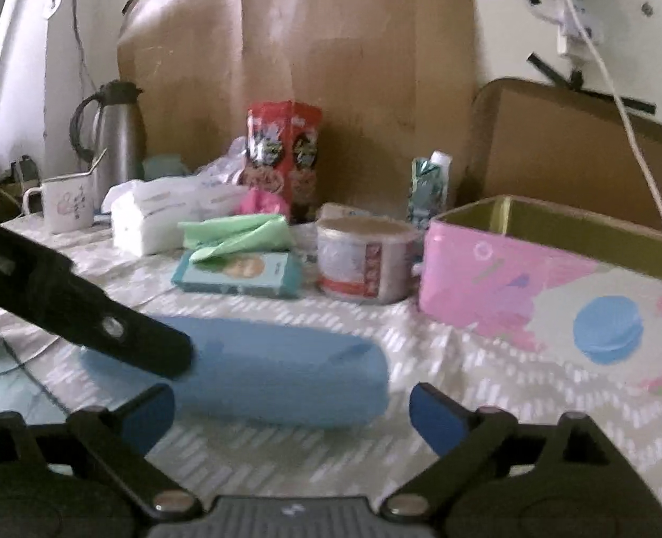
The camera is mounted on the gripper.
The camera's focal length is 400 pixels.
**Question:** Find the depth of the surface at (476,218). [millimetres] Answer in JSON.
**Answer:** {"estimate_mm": 385}

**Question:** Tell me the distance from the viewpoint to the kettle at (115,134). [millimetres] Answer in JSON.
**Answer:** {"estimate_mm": 626}

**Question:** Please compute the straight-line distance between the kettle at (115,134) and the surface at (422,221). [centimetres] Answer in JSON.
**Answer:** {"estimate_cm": 56}

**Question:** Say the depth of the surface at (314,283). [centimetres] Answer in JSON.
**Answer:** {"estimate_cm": 33}

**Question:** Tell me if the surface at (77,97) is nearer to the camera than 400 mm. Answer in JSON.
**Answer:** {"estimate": false}

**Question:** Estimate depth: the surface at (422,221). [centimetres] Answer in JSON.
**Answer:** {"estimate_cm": 52}

